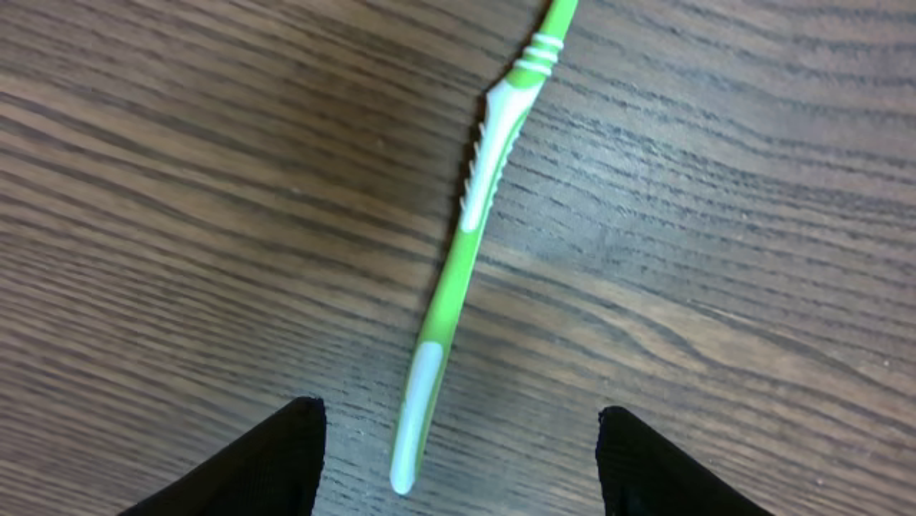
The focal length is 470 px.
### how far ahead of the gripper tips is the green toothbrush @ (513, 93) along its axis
5.3 cm

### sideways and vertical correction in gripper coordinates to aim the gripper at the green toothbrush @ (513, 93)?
right 1.5 cm, up 5.8 cm

